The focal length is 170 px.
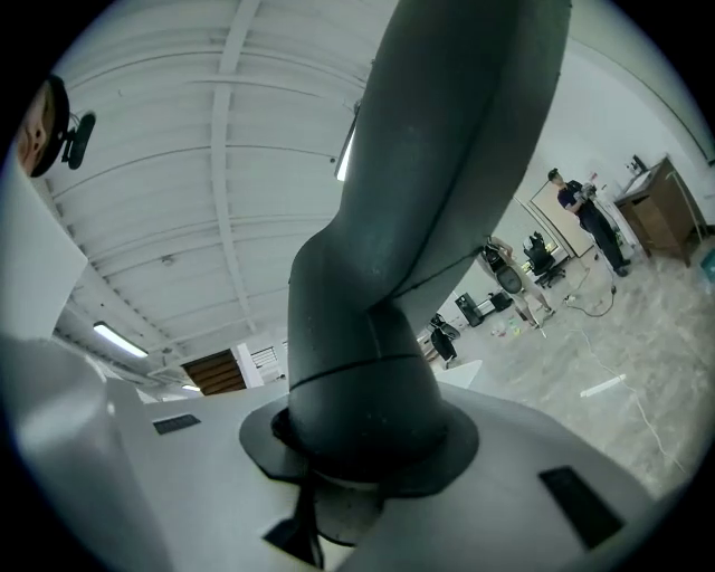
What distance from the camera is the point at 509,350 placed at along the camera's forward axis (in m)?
2.287

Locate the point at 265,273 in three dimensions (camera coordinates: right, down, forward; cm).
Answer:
(-139.0, -19.6, 225.2)

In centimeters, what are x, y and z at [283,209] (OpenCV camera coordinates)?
(-86.0, -84.9, 166.9)

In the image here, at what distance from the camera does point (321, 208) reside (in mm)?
1902

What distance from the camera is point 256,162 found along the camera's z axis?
1.160 m

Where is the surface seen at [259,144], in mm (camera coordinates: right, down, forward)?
(-861, -1203, 1051)

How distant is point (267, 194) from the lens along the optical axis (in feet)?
4.774

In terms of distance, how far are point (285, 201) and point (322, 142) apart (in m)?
0.710

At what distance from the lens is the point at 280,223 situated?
1798 millimetres

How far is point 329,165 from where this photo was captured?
151.9 cm

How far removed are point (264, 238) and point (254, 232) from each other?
0.147 metres

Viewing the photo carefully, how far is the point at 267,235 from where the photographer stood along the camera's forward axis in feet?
5.960

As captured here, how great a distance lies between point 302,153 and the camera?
1.297 metres

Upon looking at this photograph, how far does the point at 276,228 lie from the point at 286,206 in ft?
1.011

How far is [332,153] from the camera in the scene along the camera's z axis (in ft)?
4.668

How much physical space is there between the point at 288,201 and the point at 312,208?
0.294m
